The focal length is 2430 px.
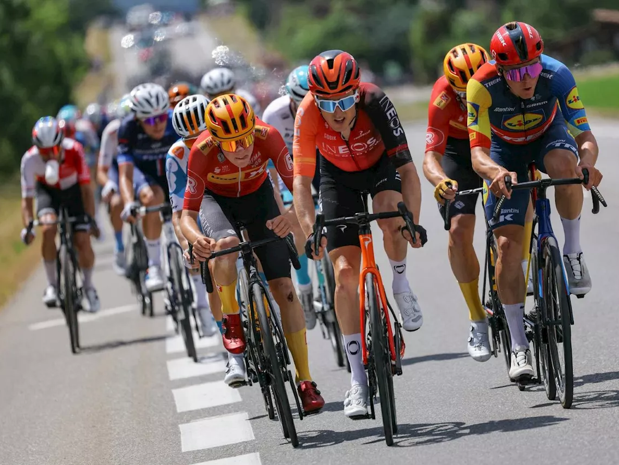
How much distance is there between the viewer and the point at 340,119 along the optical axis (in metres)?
14.6

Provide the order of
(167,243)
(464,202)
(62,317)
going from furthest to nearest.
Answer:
(62,317) > (167,243) > (464,202)

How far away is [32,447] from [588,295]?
6709 mm

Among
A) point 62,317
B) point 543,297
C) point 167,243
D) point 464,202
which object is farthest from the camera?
point 62,317

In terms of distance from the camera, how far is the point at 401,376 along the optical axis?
1809 centimetres

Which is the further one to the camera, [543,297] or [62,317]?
[62,317]

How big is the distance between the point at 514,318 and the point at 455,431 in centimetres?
135

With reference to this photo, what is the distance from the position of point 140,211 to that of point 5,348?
4380mm

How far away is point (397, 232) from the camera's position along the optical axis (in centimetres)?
1561

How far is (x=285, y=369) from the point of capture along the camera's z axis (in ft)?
49.3

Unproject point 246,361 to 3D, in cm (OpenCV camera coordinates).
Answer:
(-41, 83, 1572)

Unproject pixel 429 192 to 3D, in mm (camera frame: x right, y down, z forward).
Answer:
(2382, -801, 48334)

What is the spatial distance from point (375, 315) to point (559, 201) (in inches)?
76.8

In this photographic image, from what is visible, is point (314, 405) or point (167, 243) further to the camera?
point (167, 243)

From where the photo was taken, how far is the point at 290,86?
67.5 ft

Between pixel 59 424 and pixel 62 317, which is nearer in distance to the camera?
pixel 59 424

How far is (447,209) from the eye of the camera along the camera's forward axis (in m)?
16.1

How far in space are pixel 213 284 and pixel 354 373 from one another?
5.71m

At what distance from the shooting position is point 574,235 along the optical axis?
49.5 feet

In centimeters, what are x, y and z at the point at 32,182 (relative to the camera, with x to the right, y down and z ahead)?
(-304, -54, 2665)

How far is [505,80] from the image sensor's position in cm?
1473

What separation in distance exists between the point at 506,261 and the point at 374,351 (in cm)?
186

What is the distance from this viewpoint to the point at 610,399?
14.3 meters
